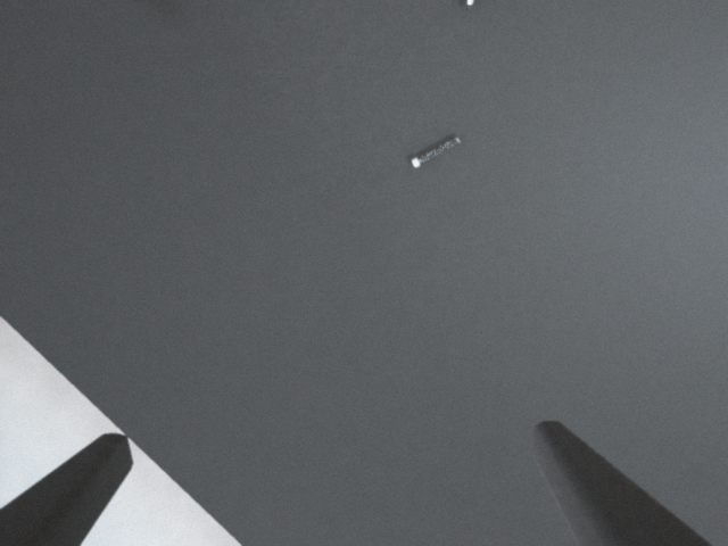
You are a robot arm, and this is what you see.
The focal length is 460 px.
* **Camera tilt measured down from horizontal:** 56°
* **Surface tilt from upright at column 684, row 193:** 90°
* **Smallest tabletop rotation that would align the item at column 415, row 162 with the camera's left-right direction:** 32°
